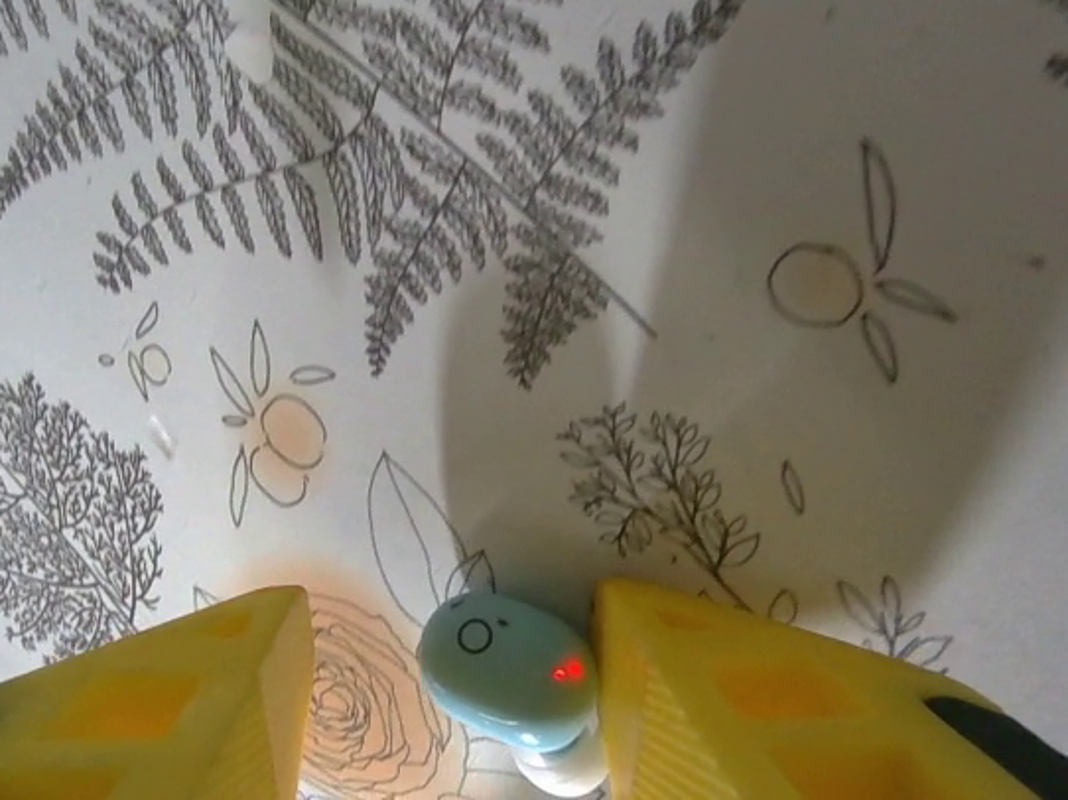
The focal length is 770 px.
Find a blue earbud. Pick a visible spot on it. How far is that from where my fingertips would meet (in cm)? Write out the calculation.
Where the fingertips would meet: pixel (452, 619), depth ≈ 9.3 cm
Blue earbud: pixel (499, 666), depth ≈ 9.0 cm
Forward = object depth - fingertip depth = 9.0 - 9.3 = -0.3 cm
Right of the fingertips ≈ 0.5 cm
Down from the fingertips ≈ 0.4 cm
Straight-line distance = sqrt(forward^2 + right^2 + down^2) = sqrt((-0.3)^2 + 0.5^2 + 0.4^2) = 0.7 cm
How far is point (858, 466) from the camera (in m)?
0.08
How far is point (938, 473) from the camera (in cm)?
7.4
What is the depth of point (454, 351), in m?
0.09
